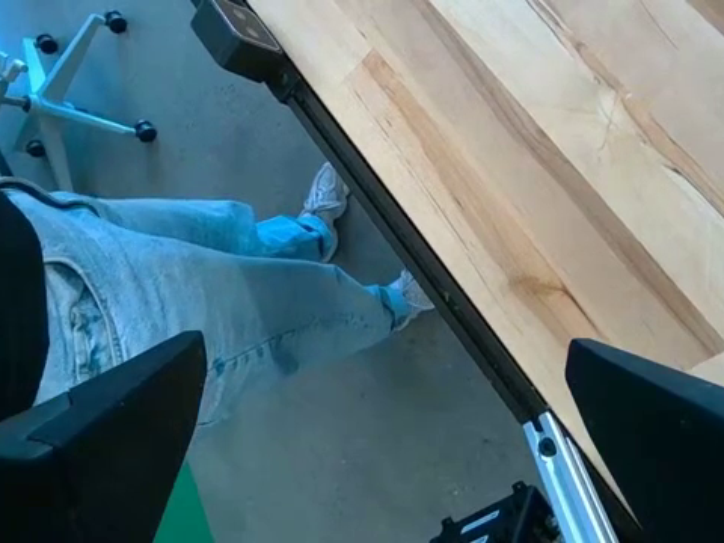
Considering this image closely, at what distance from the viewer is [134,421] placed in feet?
0.251

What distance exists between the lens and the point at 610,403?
9.4cm

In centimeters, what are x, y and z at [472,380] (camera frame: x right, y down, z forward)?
(26.0, 25.8, 116.1)

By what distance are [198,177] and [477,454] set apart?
114.1 centimetres

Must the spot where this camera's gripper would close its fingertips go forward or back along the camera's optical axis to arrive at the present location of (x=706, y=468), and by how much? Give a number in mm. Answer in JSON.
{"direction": "back", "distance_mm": 37}

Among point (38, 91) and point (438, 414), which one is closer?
point (438, 414)

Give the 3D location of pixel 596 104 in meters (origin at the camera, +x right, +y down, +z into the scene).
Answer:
(0.129, -0.092, 0.272)

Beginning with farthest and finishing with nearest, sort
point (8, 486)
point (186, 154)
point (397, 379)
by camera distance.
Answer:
point (186, 154)
point (397, 379)
point (8, 486)

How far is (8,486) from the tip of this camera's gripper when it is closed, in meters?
0.074

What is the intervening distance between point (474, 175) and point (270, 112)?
1.198m

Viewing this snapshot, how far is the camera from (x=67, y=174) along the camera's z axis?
177.0 cm

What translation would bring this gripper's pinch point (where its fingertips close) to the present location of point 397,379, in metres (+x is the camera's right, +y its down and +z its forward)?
(0.081, 0.255, 1.141)

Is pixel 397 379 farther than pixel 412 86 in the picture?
Yes

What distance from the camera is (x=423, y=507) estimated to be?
1.247 m

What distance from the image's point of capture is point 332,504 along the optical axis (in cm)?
137.9

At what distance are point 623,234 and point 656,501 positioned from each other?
220mm

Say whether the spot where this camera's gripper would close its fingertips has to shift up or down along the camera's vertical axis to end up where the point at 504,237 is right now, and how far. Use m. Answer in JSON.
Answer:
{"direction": "up", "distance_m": 0.039}

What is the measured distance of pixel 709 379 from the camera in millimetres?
259

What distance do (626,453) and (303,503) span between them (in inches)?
59.16

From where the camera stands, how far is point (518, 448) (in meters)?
1.123

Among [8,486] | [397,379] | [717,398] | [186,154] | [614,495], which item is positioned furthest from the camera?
[186,154]

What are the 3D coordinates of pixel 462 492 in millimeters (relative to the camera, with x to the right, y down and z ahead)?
(244, 538, 1195)

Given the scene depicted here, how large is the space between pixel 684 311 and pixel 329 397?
1.167m

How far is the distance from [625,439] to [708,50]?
24.6cm

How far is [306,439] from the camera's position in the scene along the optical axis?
1401 mm

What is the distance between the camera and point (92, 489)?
0.218ft
